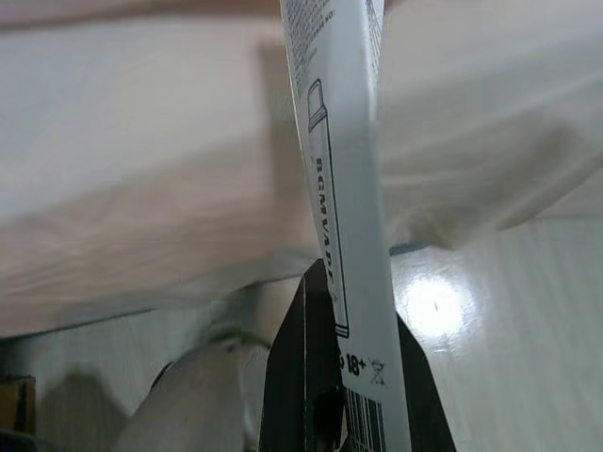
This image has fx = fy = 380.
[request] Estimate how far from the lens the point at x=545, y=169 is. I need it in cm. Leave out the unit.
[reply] 23.2
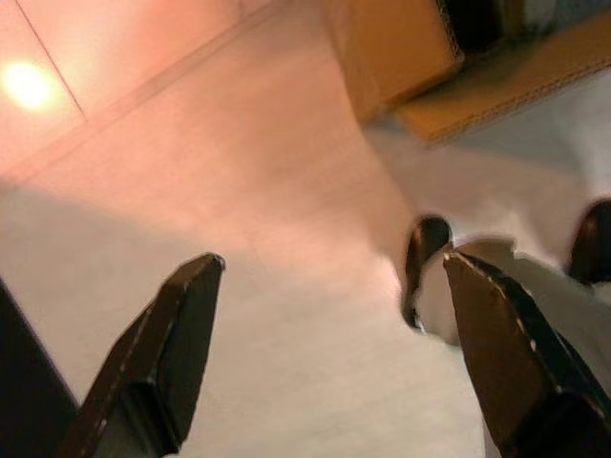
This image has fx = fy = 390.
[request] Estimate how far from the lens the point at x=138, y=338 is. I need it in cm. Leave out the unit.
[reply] 7.2
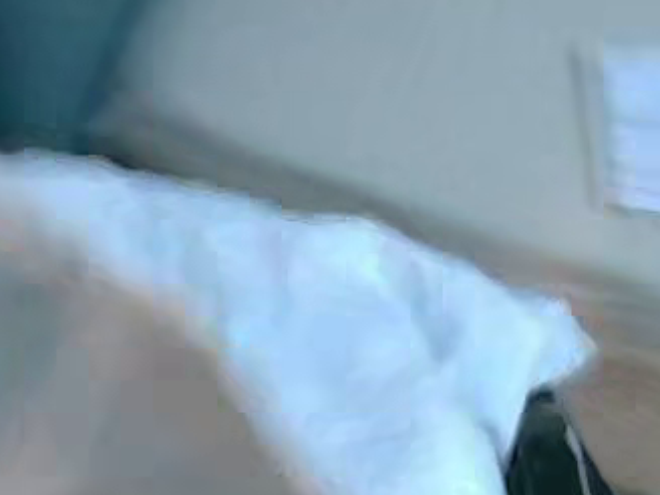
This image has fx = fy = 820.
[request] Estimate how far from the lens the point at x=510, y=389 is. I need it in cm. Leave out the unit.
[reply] 8.4
